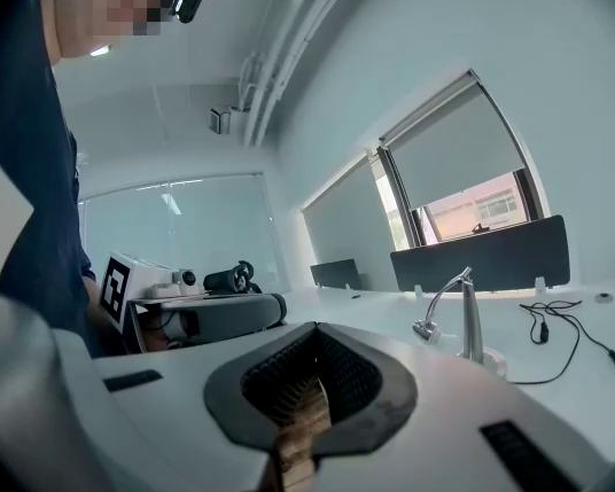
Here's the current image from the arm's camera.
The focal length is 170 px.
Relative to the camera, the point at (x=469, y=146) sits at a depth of 0.6 m.
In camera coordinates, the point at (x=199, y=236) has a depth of 1.8 m.
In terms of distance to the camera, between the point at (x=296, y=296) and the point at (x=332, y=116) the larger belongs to the point at (x=296, y=296).
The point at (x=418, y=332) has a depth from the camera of 0.4 m.
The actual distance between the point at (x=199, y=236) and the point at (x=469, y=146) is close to 2.5 m.
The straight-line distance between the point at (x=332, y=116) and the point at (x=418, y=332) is 1.5 m.
